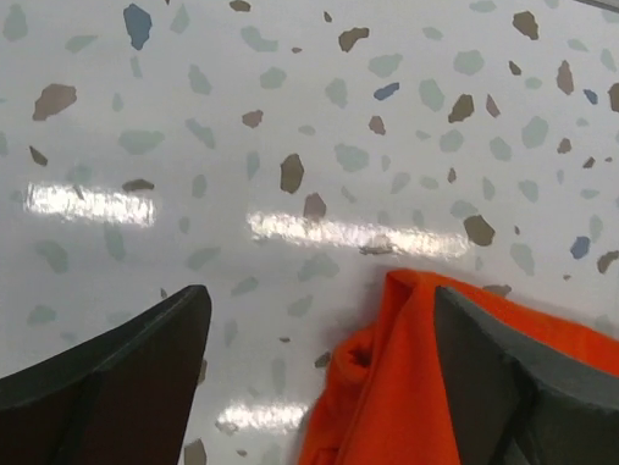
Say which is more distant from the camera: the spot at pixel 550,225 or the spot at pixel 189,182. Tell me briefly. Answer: Probably the spot at pixel 550,225.
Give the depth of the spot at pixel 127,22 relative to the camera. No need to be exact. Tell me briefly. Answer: That's 0.23 m.
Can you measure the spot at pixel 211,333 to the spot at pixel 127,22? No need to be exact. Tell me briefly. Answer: About 0.16 m apart.
